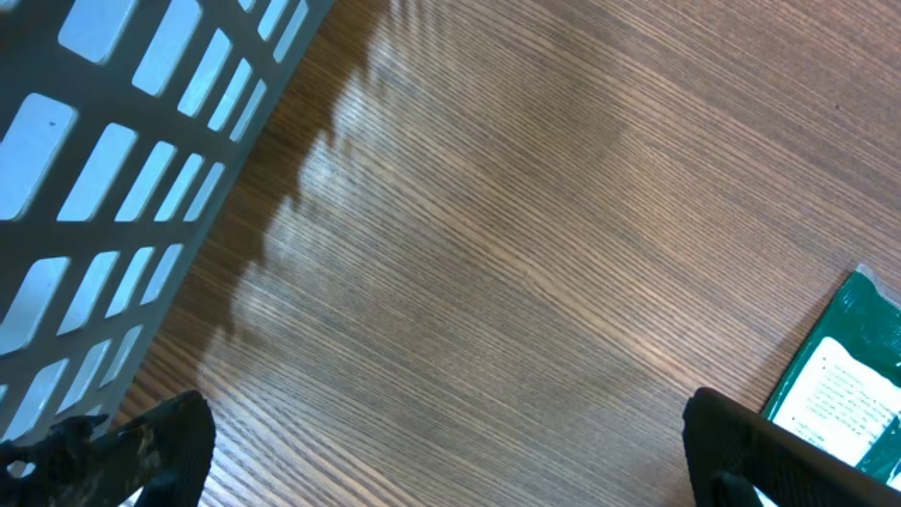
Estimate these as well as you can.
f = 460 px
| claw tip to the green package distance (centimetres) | 24.8 |
